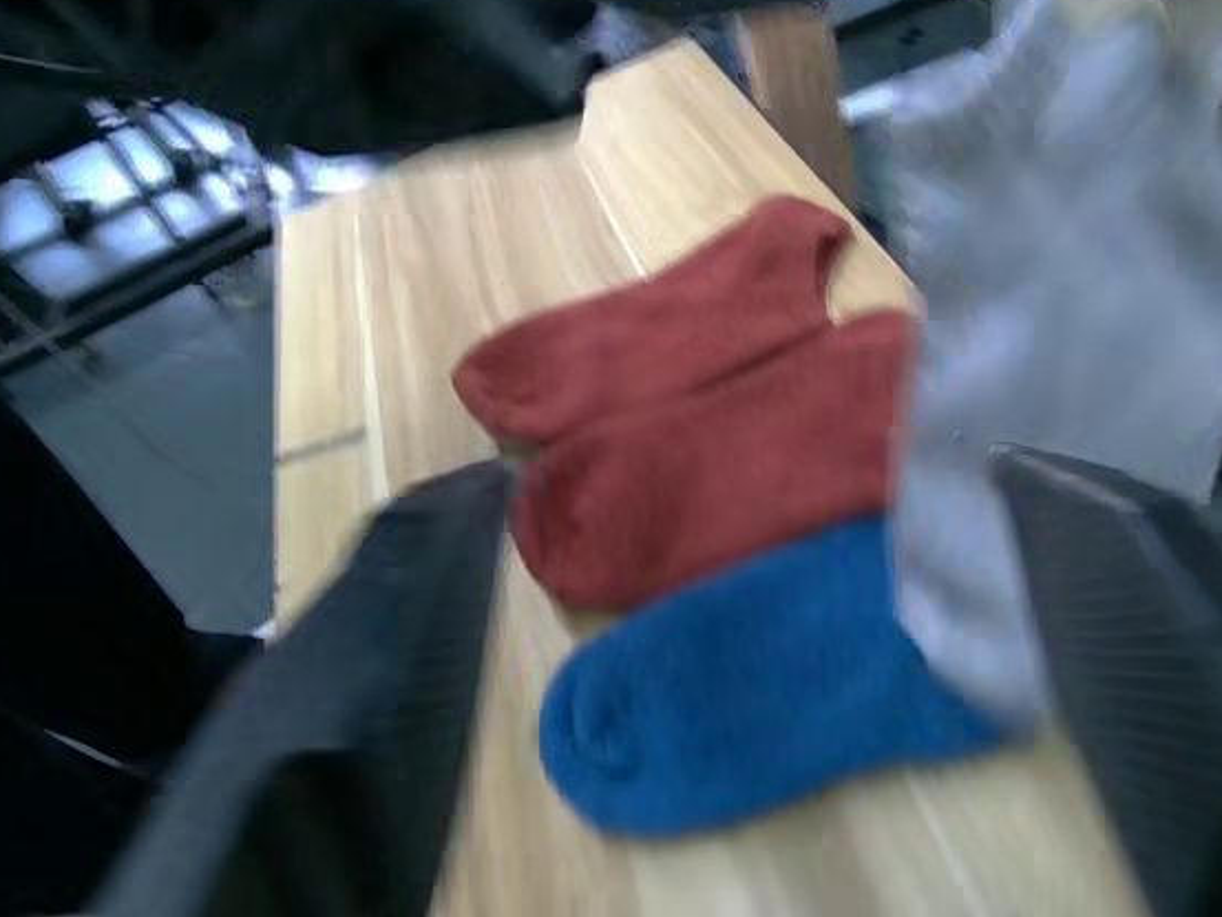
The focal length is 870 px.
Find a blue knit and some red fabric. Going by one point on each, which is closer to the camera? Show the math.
Blue knit: at (765, 683), depth: about 27.8 cm
Red fabric: at (639, 345), depth: about 39.5 cm
Comparison: 27.8 < 39.5
Closer to the camera: blue knit
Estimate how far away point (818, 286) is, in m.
0.40
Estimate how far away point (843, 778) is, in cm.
26.0
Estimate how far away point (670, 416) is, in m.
0.36
